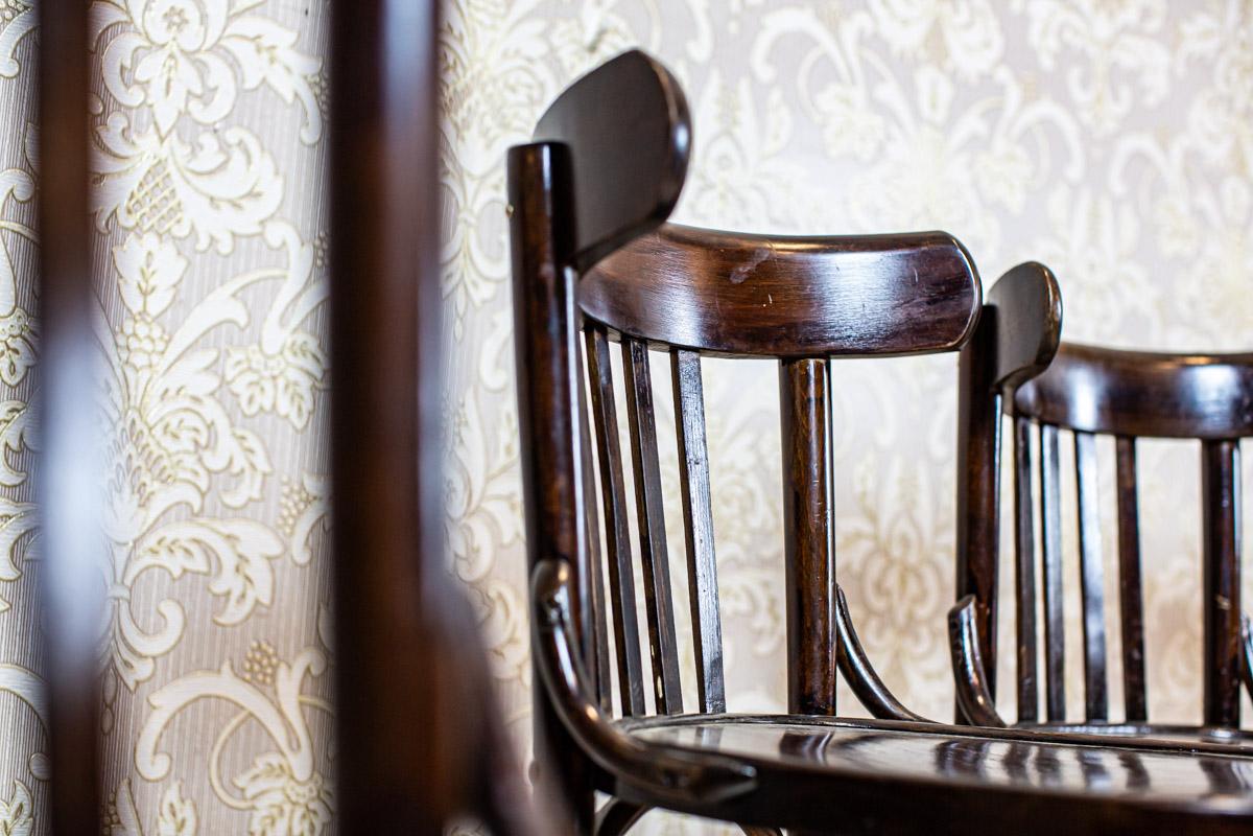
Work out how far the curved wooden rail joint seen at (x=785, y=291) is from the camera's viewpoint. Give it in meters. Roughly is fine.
1.3
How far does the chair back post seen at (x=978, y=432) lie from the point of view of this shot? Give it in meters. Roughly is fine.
1.5
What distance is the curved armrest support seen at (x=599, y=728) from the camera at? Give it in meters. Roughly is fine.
1.0
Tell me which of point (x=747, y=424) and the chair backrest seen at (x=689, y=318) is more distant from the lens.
point (x=747, y=424)
